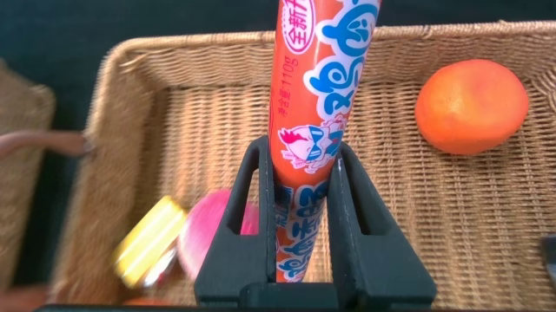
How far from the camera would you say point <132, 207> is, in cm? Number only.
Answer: 25.8
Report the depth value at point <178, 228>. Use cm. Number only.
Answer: 22.3
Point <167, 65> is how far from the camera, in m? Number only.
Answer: 0.258
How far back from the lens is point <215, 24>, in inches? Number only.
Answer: 12.3
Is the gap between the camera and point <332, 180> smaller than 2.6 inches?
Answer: No.
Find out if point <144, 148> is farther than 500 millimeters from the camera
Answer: No.
